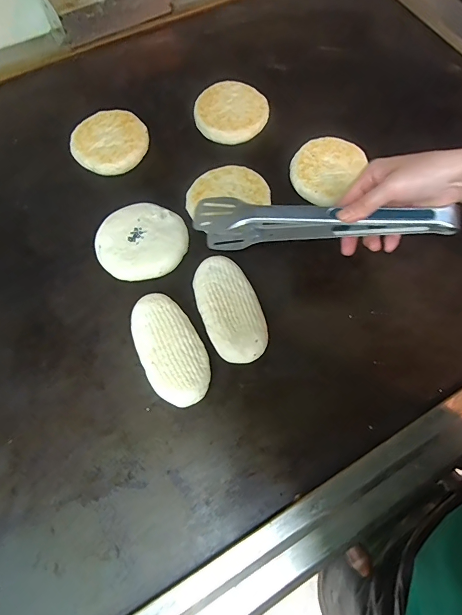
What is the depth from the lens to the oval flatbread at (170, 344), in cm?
43.9
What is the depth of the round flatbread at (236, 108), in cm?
58.3
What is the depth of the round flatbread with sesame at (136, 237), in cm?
49.3
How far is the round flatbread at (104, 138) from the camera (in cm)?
54.7
